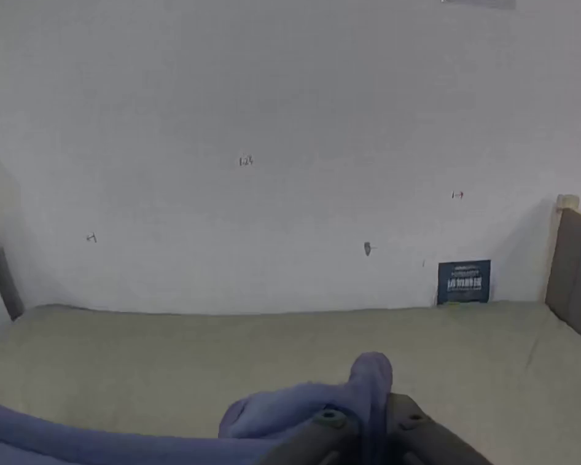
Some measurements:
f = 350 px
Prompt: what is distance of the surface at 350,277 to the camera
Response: 1.058 m

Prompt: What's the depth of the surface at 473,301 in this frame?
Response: 0.999 m

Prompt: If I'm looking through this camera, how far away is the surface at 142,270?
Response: 1.171 m

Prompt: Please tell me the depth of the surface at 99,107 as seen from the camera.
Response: 1.011 m

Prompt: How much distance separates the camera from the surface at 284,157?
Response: 0.971 m

